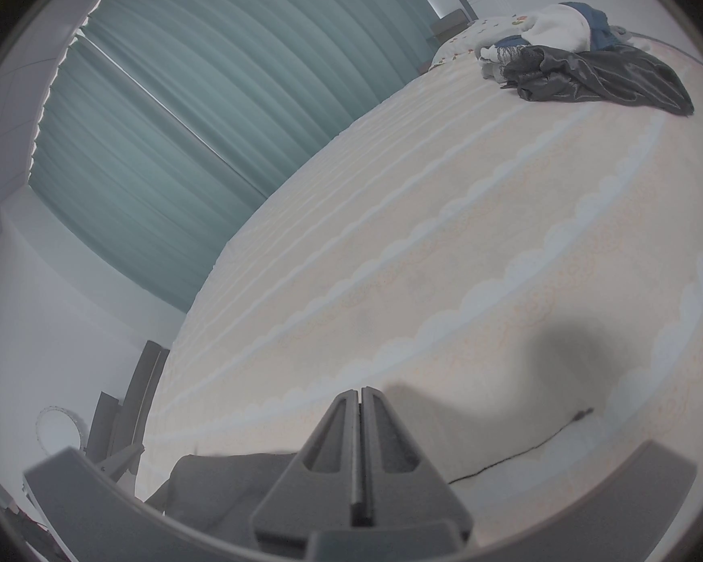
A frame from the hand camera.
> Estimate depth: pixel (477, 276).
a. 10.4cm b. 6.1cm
a
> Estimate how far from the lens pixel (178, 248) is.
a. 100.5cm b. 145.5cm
b
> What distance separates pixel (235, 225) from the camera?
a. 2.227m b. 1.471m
b
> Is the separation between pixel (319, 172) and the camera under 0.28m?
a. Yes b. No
b
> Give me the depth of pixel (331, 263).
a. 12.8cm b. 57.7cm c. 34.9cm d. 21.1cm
d
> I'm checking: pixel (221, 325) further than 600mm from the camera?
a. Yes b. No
b
